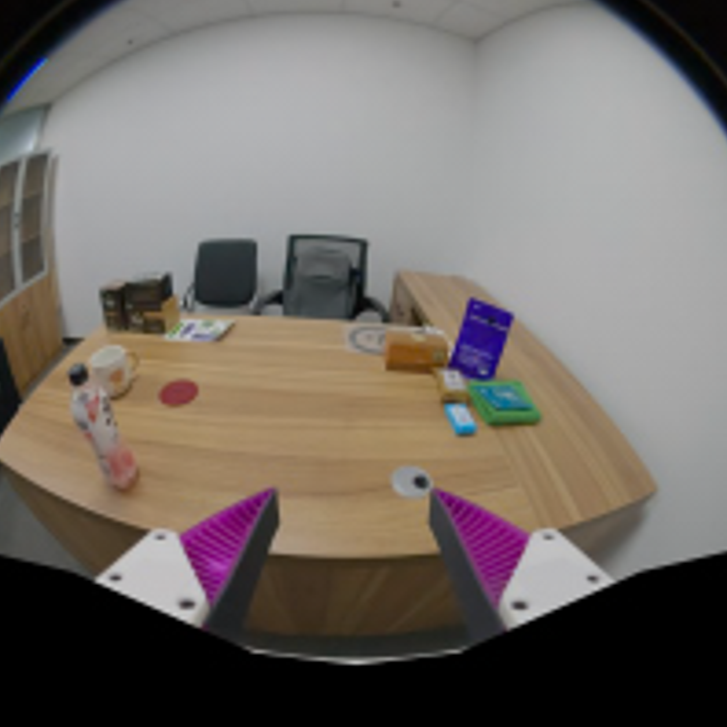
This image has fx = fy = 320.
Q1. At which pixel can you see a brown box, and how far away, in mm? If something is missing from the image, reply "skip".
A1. (413, 346), 757 millimetres

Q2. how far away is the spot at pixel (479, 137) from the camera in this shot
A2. Around 1545 millimetres

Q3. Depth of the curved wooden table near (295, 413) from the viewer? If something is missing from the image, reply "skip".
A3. Around 605 millimetres

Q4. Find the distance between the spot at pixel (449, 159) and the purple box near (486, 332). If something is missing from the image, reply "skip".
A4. Around 1581 millimetres

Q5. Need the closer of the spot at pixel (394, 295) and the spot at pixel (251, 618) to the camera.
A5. The spot at pixel (251, 618)

